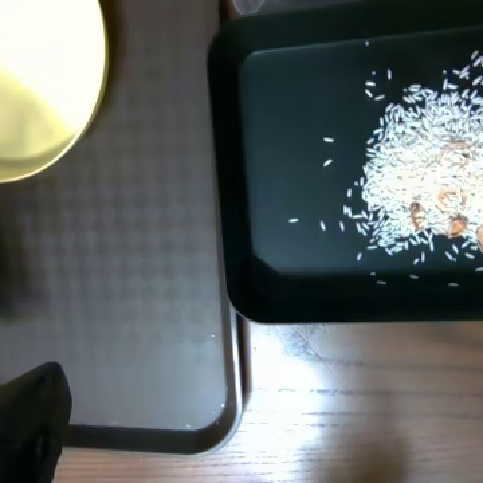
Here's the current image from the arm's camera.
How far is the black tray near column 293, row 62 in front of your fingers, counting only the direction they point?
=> About 23.8 centimeters along the axis.
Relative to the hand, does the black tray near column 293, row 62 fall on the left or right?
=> Right!
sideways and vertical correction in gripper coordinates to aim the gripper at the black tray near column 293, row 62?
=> Shift 1.0 centimeters right and 5.9 centimeters up.
